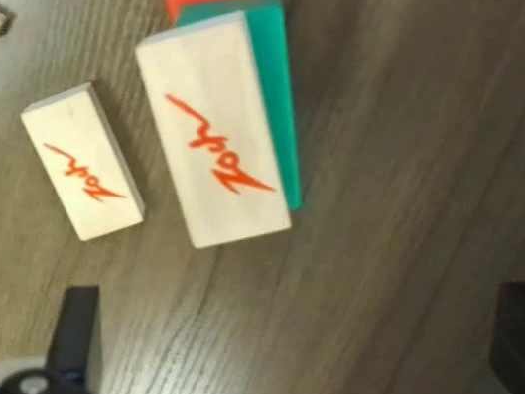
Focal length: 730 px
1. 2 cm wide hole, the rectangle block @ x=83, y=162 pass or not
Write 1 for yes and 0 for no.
0
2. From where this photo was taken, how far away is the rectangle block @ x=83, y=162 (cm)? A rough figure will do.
29 cm.
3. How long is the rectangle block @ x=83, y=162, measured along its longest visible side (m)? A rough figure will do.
0.06 m.
